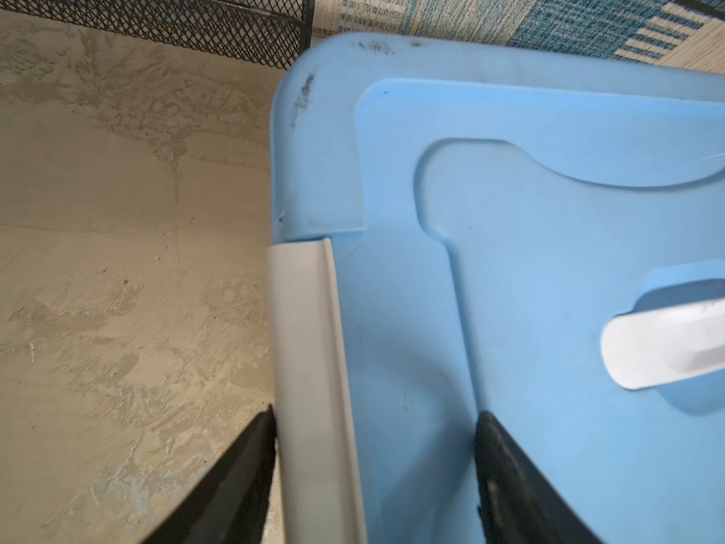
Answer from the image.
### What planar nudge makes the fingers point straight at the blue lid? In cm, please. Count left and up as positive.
(-5.9, 5.1)

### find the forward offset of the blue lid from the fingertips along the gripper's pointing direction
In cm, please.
5.8

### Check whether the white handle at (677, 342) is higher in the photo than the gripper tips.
yes

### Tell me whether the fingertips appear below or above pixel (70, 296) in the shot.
below

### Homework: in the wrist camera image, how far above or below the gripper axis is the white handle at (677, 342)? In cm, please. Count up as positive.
0.2

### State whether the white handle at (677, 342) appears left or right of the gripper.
right

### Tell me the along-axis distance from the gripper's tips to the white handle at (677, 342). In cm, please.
3.2

